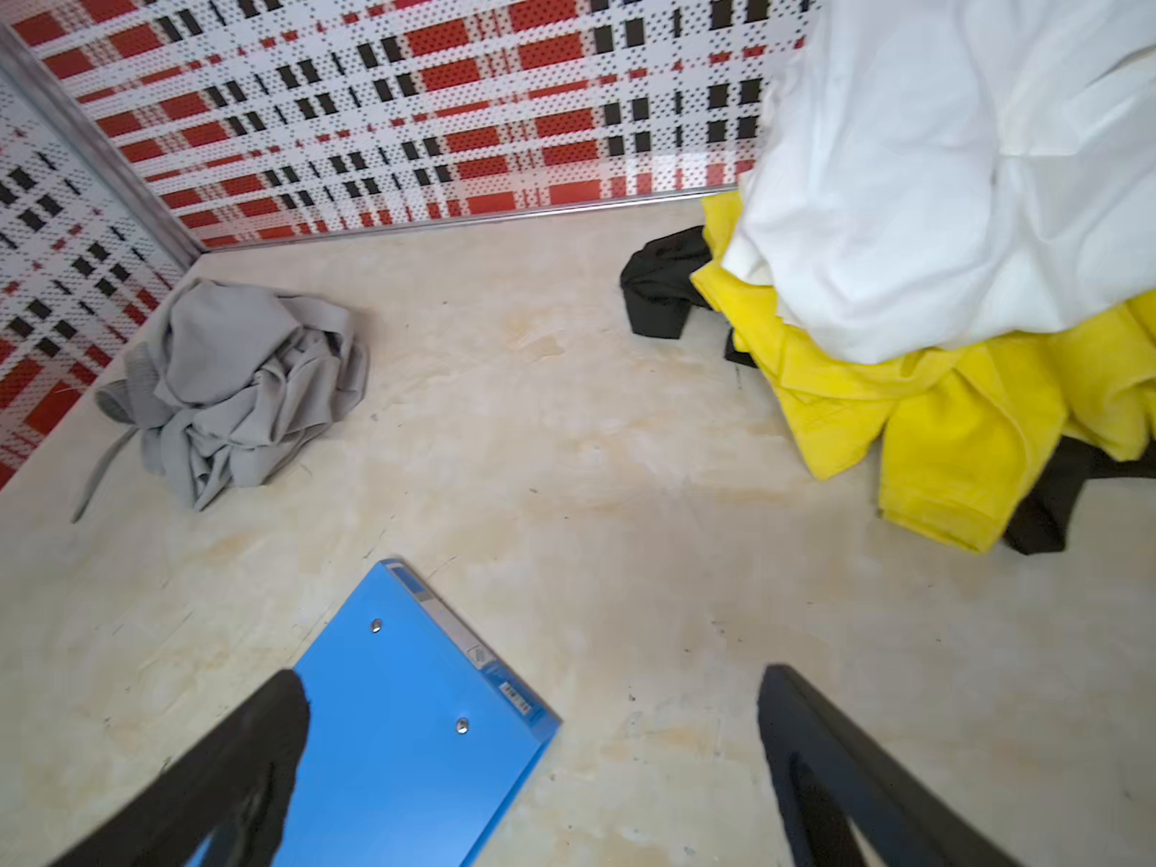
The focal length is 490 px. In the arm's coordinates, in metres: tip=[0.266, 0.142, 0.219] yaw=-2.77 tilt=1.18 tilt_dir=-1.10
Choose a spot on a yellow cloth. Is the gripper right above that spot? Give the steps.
Yellow cloth: at (970, 410)
Going straight down, the gripper lands at: (630, 797)
Gap right in the picture ≈ 0.219 m
Gap up in the picture ≈ 0.158 m
Picture right, in the arm's axes = (cos(yaw), sin(yaw)) = (cos(-2.77), sin(-2.77)) = (-0.932, -0.363)
Picture up, in the arm's axes = (-sin(yaw), cos(yaw)) = (0.363, -0.932)
Move = gap right * picture right + gap up * picture up = 0.219 * (-0.932, -0.363) + 0.158 * (0.363, -0.932) = (-0.147, -0.227) m
Target = tip + move = (0.266, 0.142) + (-0.147, -0.227) = (0.119, -0.085) m
Distance to move = sqrt((-0.147)^2 + (-0.227)^2) = 0.270 m
Lined up (within 0.02 m)? 0.270 >= 0.02, so no
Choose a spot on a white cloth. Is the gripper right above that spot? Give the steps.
White cloth: at (985, 185)
Going straight down, the gripper lands at: (630, 797)
Gap right in the picture ≈ 0.205 m
Gap up in the picture ≈ 0.199 m
Picture right, in the arm's axes = (cos(yaw), sin(yaw)) = (cos(-2.77), sin(-2.77)) = (-0.932, -0.363)
Picture up, in the arm's axes = (-sin(yaw), cos(yaw)) = (0.363, -0.932)
Move = gap right * picture right + gap up * picture up = 0.205 * (-0.932, -0.363) + 0.199 * (0.363, -0.932) = (-0.119, -0.260) m
Target = tip + move = (0.266, 0.142) + (-0.119, -0.260) = (0.147, -0.118) m
Distance to move = sqrt((-0.119)^2 + (-0.260)^2) = 0.286 m
Lined up (within 0.02 m)? 0.286 >= 0.02, so no
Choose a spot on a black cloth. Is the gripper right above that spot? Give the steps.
Black cloth: at (662, 296)
Going straight down, the gripper lands at: (630, 797)
Gap right in the picture ≈ 0.073 m
Gap up in the picture ≈ 0.316 m
Picture right, in the arm's axes = (cos(yaw), sin(yaw)) = (cos(-2.77), sin(-2.77)) = (-0.932, -0.363)
Picture up, in the arm's axes = (-sin(yaw), cos(yaw)) = (0.363, -0.932)
Move = gap right * picture right + gap up * picture up = 0.073 * (-0.932, -0.363) + 0.316 * (0.363, -0.932) = (0.047, -0.321) m
Target = tip + move = (0.266, 0.142) + (0.047, -0.321) = (0.313, -0.179) m
Distance to move = sqrt(0.047^2 + (-0.321)^2) = 0.324 m
Lined up (within 0.02 m)? 0.324 >= 0.02, so no
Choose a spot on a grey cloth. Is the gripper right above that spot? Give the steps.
Grey cloth: at (248, 363)
Going straight down, the gripper lands at: (630, 797)
Gap right in the picture ≈ -0.281 m
Gap up in the picture ≈ 0.287 m
Picture right, in the arm's axes = (cos(yaw), sin(yaw)) = (cos(-2.77), sin(-2.77)) = (-0.932, -0.363)
Picture up, in the arm's axes = (-sin(yaw), cos(yaw)) = (0.363, -0.932)
Move = gap right * picture right + gap up * picture up = -0.281 * (-0.932, -0.363) + 0.287 * (0.363, -0.932) = (0.366, -0.165) m
Target = tip + move = (0.266, 0.142) + (0.366, -0.165) = (0.632, -0.023) m
Distance to move = sqrt(0.366^2 + (-0.165)^2) = 0.401 m
Lined up (within 0.02 m)? 0.401 >= 0.02, so no
